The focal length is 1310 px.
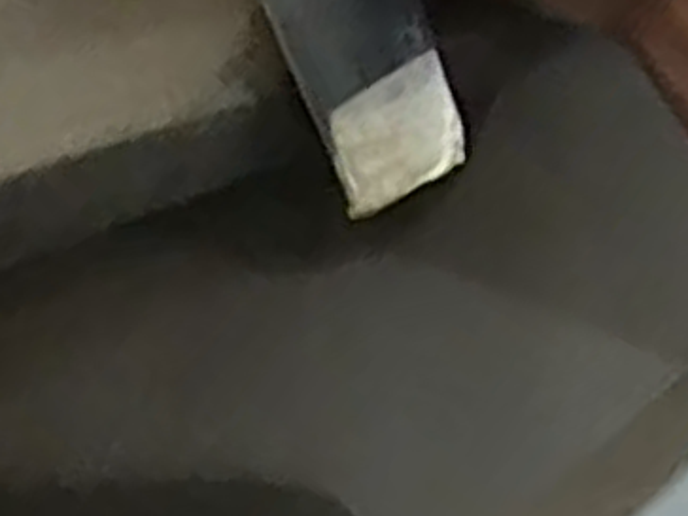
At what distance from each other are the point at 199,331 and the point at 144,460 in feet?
0.350

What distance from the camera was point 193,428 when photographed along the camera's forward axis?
0.683 m

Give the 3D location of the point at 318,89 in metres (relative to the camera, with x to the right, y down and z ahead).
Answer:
(-0.005, -0.036, 0.274)

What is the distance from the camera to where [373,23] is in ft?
0.958

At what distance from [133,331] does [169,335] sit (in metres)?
0.018

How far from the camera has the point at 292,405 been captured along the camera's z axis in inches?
26.32

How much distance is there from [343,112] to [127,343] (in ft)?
1.306

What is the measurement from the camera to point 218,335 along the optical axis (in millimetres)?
653

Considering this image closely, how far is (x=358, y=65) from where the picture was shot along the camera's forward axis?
0.284 metres

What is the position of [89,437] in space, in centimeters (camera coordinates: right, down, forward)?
(-14.0, 9.8, 72.6)

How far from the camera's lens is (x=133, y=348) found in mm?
658

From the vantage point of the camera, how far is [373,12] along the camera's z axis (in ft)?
0.957

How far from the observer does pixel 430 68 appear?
11.95 inches

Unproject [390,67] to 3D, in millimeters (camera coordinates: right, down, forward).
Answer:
(10, -43, 293)

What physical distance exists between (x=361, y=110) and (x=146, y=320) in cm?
38.4

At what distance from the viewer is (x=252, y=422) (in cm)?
67.4

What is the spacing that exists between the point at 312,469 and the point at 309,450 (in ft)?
0.037

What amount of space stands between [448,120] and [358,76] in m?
0.031
